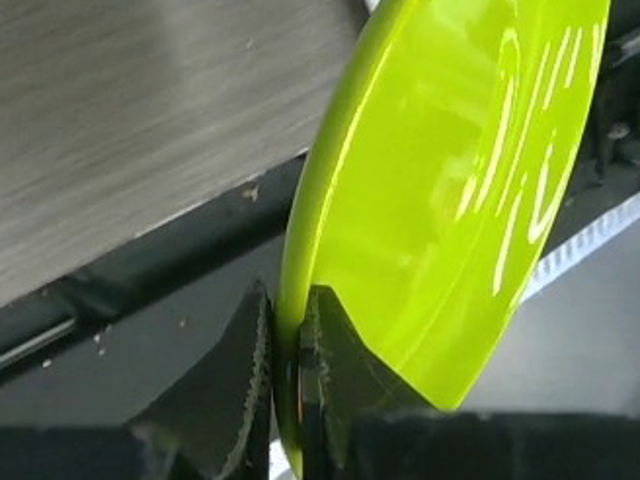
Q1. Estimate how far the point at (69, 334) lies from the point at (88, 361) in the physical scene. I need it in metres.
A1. 0.014 m

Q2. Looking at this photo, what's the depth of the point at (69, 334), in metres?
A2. 0.322 m

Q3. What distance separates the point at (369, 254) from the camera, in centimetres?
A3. 18.7 cm

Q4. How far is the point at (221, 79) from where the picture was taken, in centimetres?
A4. 32.2 cm

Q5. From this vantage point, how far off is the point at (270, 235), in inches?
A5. 14.3 in

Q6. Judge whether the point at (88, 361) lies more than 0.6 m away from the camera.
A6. No

